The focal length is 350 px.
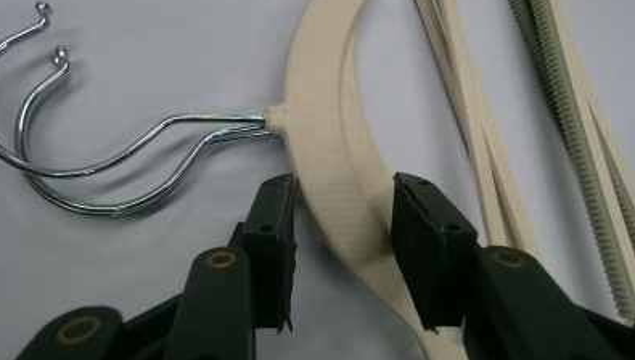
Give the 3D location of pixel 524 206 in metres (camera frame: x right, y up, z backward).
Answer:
(0.082, -0.011, -0.140)

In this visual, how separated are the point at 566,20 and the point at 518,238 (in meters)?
0.116

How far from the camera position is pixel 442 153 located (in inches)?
5.30

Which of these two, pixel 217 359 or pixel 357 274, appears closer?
pixel 217 359

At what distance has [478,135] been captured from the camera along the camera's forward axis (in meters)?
0.136

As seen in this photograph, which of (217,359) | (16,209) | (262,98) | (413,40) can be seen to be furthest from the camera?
(413,40)

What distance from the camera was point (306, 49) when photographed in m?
0.107

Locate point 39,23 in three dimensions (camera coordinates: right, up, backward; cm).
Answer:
(-8.5, 4.8, -10.4)

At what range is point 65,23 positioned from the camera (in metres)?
0.107

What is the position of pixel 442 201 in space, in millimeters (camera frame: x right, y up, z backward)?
(29, -5, -81)

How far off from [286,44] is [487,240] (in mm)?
103

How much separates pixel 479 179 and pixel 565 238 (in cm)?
4.6

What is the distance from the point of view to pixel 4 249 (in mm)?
90

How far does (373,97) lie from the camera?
0.432ft

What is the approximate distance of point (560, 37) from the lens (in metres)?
0.158

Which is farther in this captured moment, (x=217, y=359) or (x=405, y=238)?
(x=405, y=238)

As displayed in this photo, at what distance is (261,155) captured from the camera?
0.378ft

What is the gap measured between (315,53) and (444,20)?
0.234ft

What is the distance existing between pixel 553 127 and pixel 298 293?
0.429 ft

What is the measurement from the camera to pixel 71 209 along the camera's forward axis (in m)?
0.096

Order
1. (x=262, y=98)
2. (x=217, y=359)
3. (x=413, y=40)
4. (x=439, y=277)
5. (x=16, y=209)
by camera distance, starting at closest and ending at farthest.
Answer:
(x=217, y=359), (x=439, y=277), (x=16, y=209), (x=262, y=98), (x=413, y=40)
